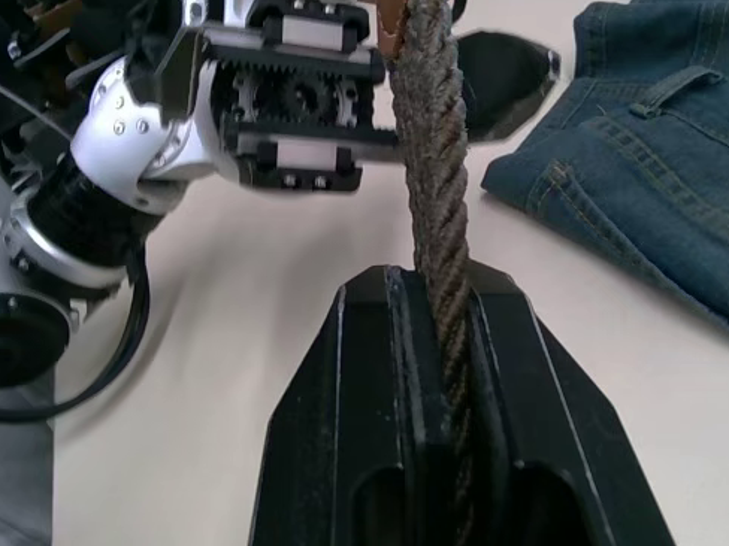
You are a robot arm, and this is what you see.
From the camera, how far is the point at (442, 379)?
Roughly 0.064 m.
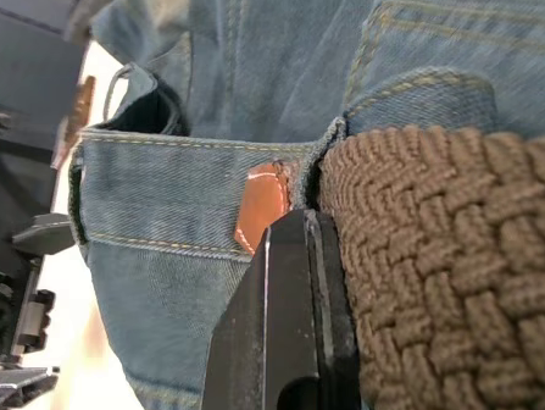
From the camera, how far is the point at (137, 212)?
Roughly 0.152 m.
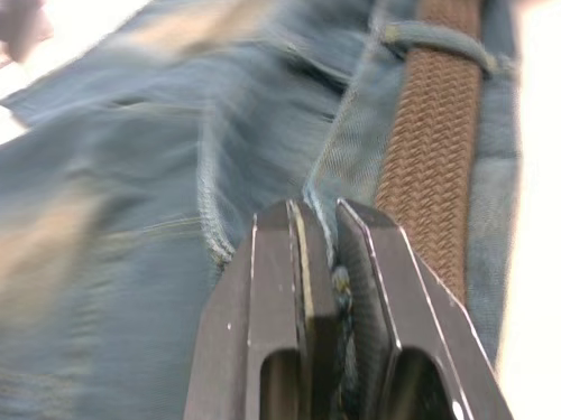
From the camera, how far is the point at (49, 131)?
Roughly 0.220 m.
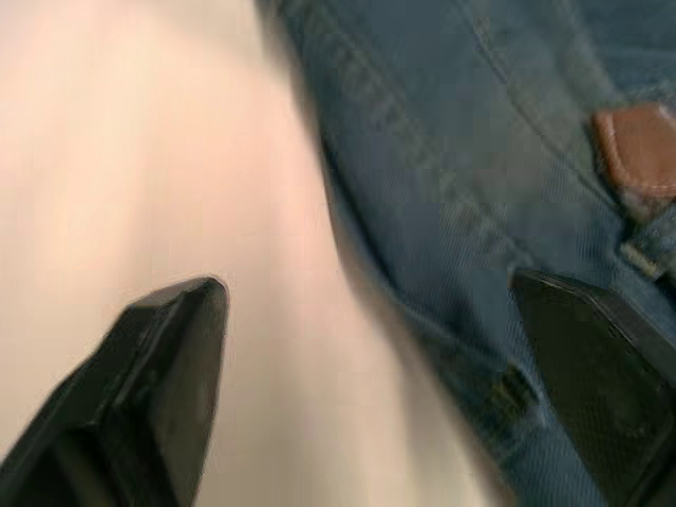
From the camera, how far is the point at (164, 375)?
Roughly 0.062 m.
